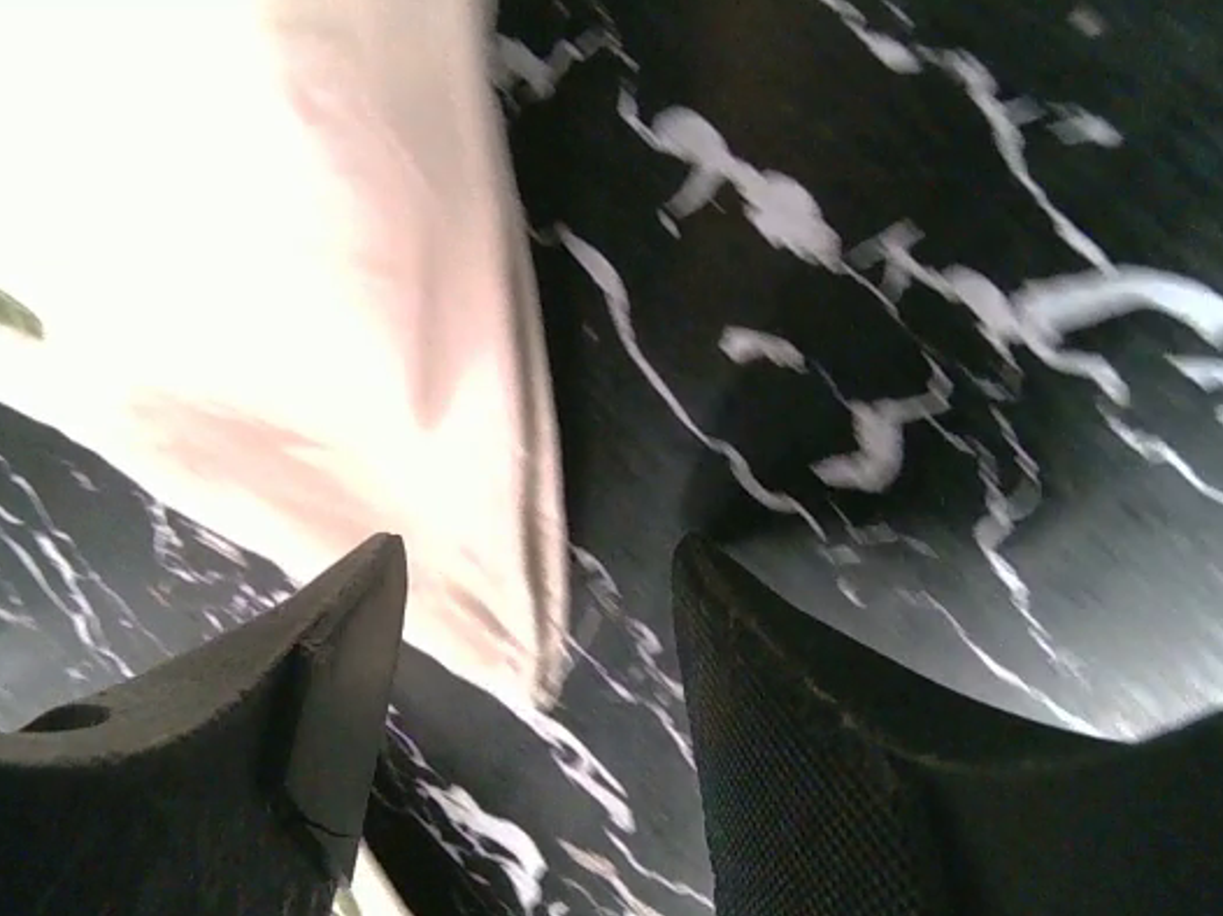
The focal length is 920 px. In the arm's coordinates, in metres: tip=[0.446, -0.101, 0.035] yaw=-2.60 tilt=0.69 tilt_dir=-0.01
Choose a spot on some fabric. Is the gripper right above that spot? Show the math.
Fabric: pixel (231, 254)
Where the gripper would land: (561, 534)
Offset right in the image ≈ -0.074 m
Offset up in the image ≈ 0.035 m
Image right, in the arm's axes = (cos(yaw), sin(yaw)) = (cos(-2.60), sin(-2.60)) = (-0.857, -0.516)
Image up, in the arm's axes = (-sin(yaw), cos(yaw)) = (0.516, -0.857)
Move = offset right × image right + offset up × image up = -0.074 × (-0.857, -0.516) + 0.035 × (0.516, -0.857) = (0.081, 0.008) m
New position = tip + move = (0.446, -0.101) + (0.081, 0.008) = (0.527, -0.093) m
Distance to move = √(0.081² + 0.008²) = 0.081 m
Lined up (within 0.02 m)? 0.081 ≥ 0.02, so no
